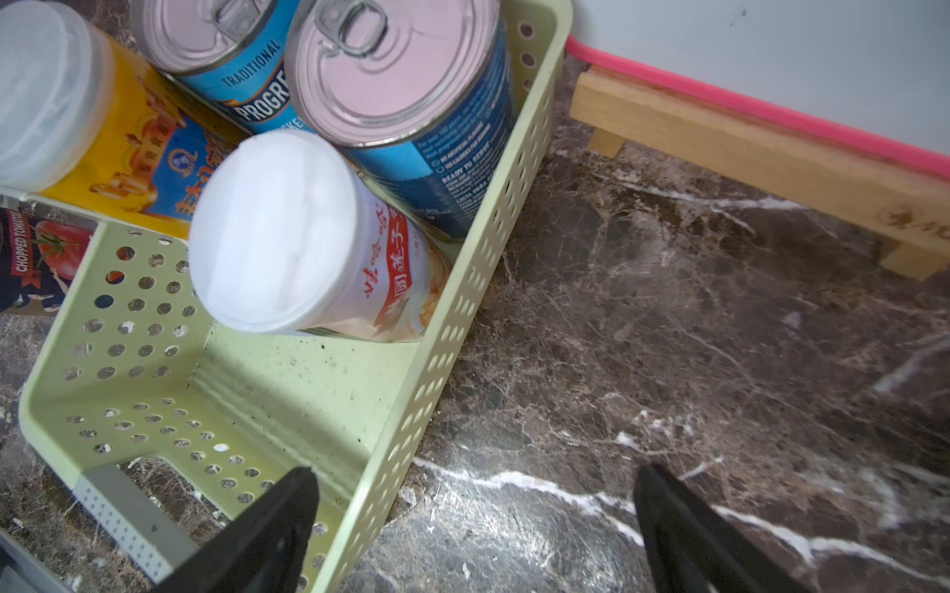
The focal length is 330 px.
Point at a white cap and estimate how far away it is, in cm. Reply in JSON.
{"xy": [278, 213], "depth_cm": 10.3}
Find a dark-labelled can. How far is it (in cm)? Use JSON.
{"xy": [397, 68], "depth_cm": 12.1}
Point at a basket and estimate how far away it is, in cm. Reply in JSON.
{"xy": [146, 381], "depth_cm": 23.5}
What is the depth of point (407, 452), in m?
0.187
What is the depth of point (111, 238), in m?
0.191
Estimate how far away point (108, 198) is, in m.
0.136
